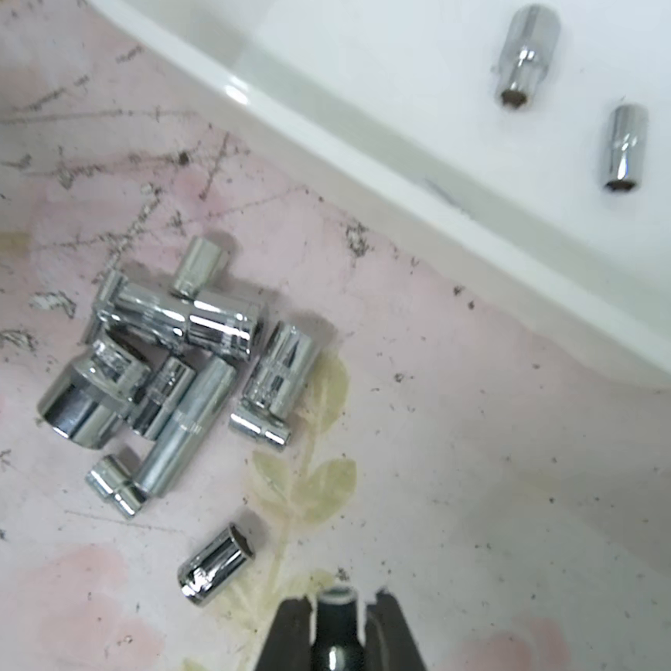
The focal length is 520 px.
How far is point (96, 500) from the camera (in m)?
0.17
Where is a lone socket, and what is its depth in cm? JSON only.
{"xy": [220, 564], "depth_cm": 16.4}
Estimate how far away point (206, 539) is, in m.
0.17
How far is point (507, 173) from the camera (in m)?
0.18
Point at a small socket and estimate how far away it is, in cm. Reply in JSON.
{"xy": [336, 665], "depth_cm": 8.4}
